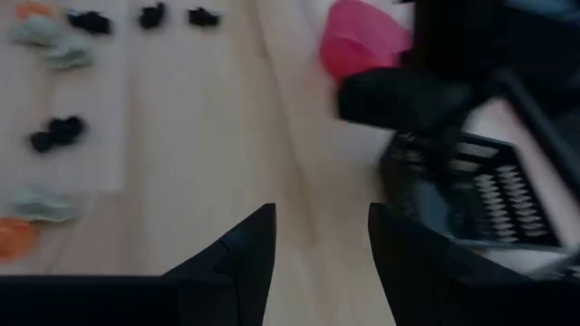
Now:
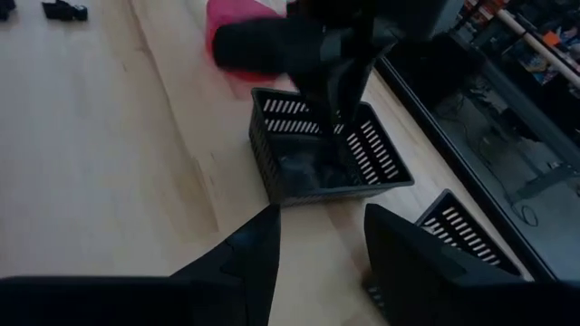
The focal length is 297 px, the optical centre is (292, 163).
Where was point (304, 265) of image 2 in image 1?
hidden
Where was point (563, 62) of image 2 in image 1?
out of view
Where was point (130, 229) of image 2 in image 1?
hidden
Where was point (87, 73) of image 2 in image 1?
[216, 76]
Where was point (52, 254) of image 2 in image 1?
[178, 246]
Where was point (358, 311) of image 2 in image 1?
out of view
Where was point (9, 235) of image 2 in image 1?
[149, 223]
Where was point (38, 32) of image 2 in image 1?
[182, 36]
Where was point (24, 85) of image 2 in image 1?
[168, 85]
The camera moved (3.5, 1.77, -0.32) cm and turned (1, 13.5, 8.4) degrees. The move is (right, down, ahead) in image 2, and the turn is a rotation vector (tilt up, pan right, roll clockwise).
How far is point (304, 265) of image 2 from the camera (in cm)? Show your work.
In image 1: hidden, so can't triangulate
Estimated depth: about 25.3 cm
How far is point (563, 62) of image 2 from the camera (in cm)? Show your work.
In image 1: out of view, so can't triangulate
Estimated depth: about 214.3 cm
